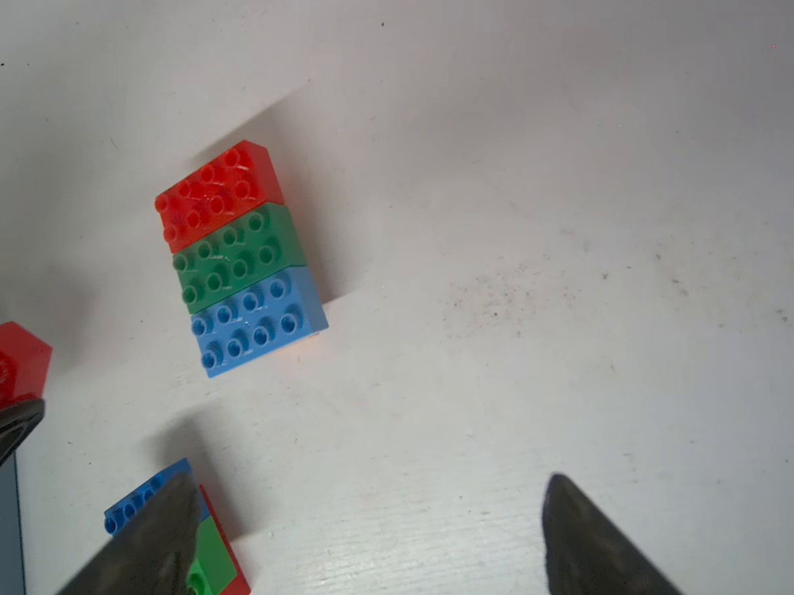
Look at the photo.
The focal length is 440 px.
Quick check: the red lego brick at [231, 187] or the blue brick at [271, 313], which is closer to the claw?
The blue brick.

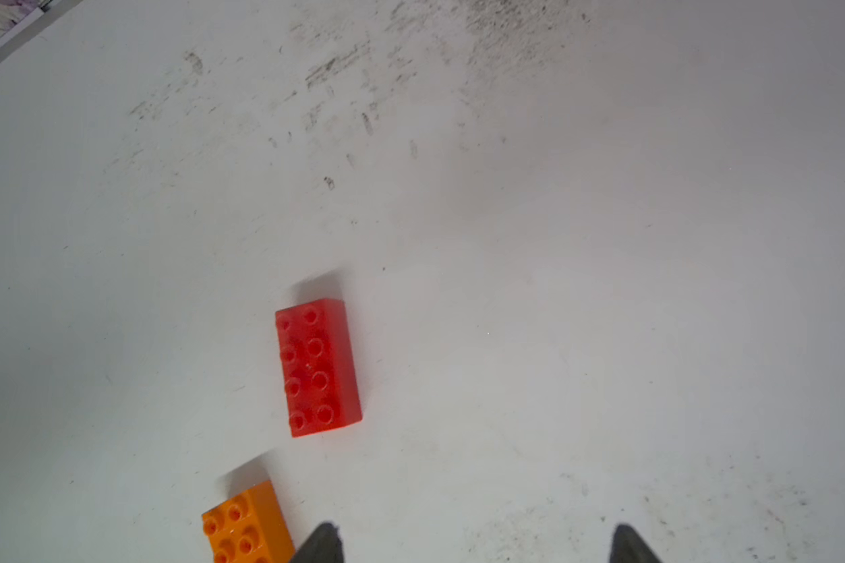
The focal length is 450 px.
Quick check: the orange lego brick at [243, 526] or the red lego brick at [320, 386], which is closer to the claw?
The red lego brick.

